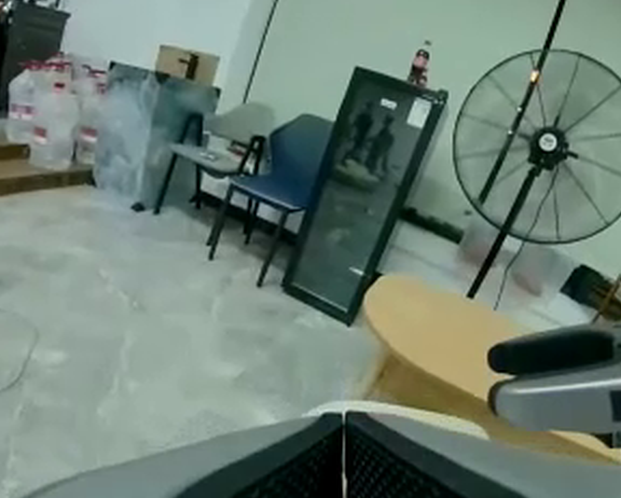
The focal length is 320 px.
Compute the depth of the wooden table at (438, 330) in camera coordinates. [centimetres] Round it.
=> 72
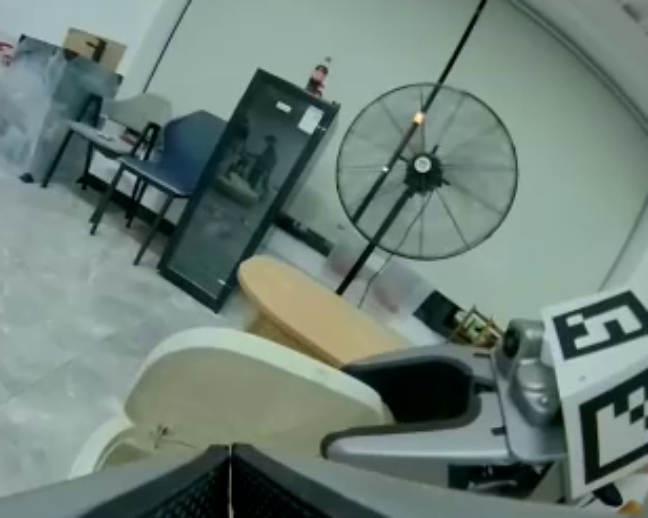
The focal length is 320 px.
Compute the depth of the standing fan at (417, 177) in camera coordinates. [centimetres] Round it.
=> 145
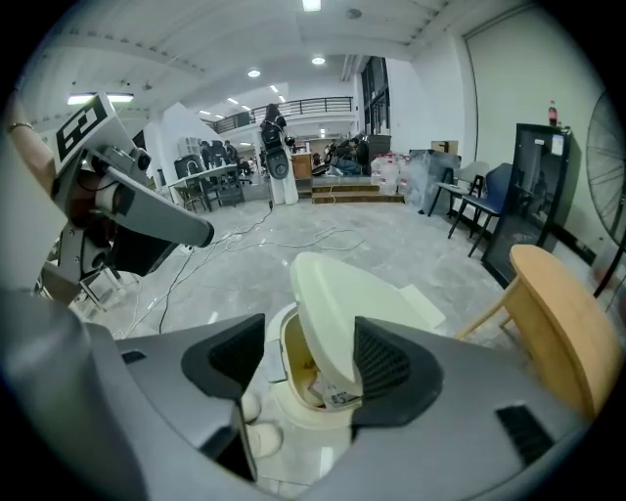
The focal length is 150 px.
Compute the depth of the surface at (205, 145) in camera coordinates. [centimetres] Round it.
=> 340
